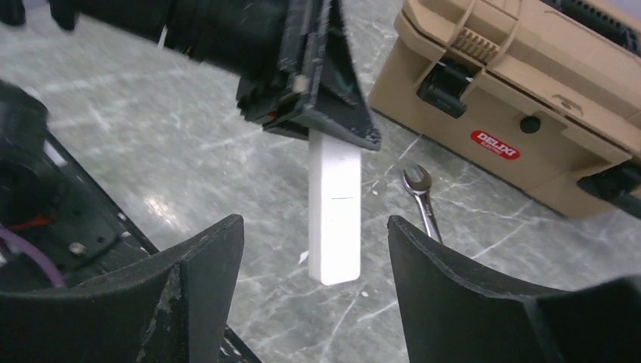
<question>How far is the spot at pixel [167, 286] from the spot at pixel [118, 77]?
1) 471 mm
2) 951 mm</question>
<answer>1</answer>
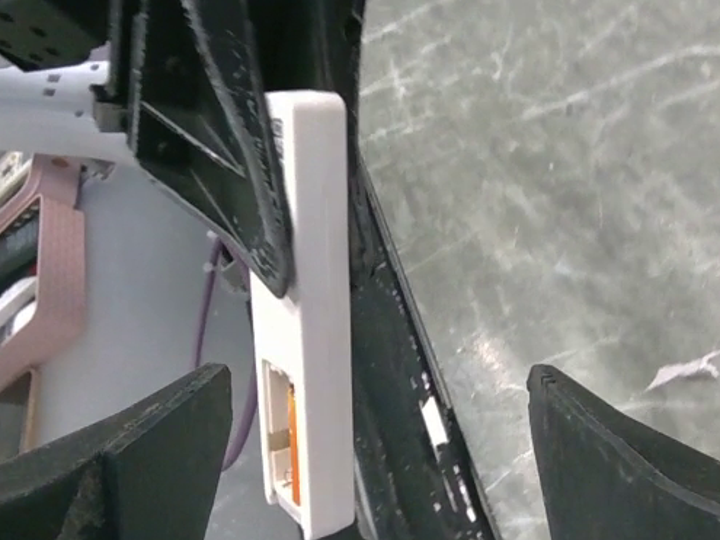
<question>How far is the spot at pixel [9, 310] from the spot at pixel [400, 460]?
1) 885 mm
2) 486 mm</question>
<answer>2</answer>
